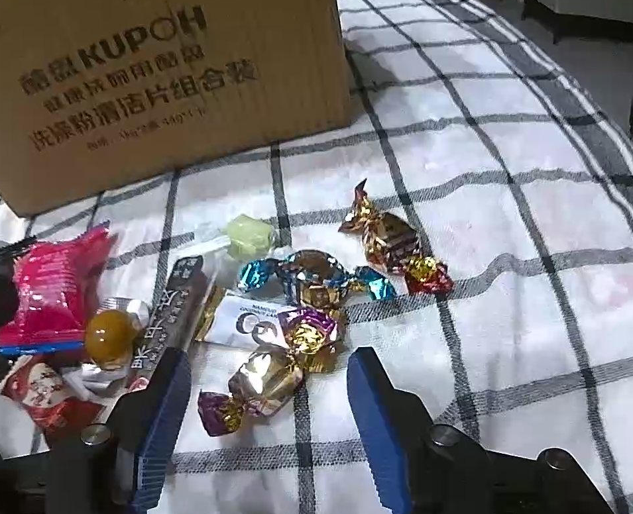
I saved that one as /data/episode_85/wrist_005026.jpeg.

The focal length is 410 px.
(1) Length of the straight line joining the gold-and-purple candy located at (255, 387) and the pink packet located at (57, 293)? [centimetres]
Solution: 10.5 cm.
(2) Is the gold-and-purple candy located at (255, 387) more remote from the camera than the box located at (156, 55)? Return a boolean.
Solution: False
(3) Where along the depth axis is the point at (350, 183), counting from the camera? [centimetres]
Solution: 20.6 cm.
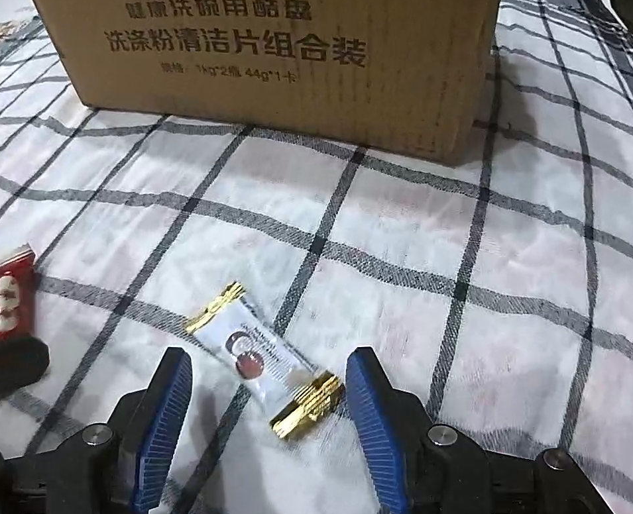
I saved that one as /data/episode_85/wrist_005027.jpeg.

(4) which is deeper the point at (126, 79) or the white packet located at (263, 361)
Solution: The point at (126, 79).
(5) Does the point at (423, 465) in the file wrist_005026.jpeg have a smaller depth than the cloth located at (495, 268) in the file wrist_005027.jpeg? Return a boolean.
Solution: True
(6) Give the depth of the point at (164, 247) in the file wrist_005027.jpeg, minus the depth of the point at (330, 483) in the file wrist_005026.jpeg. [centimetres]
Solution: 4.3 cm.
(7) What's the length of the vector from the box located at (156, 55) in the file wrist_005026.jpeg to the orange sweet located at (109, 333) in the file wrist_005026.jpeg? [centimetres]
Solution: 13.3 cm.
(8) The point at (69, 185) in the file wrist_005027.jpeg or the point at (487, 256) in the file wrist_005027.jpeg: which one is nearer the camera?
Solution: The point at (487, 256) in the file wrist_005027.jpeg.
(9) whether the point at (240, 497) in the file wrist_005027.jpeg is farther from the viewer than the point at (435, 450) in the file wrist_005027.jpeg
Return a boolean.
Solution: True
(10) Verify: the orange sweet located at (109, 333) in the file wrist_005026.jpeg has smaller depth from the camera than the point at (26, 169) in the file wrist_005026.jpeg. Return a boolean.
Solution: True
